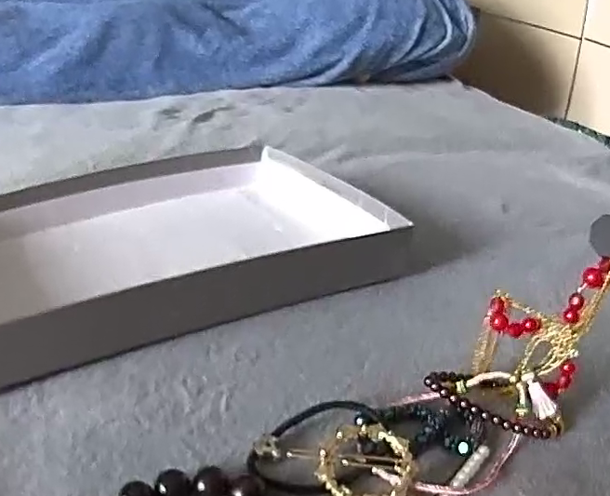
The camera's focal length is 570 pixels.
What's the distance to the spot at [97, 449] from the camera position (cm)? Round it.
22 centimeters

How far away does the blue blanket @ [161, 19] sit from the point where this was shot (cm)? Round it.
99 centimeters

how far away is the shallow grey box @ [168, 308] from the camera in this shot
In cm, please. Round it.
28 centimeters

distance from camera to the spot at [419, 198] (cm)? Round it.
53 centimeters

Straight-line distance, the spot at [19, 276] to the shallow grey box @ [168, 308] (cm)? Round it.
14 centimeters

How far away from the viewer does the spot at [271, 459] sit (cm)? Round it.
22 centimeters

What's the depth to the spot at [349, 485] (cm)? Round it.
21 centimeters

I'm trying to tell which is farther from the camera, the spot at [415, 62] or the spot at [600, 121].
The spot at [600, 121]

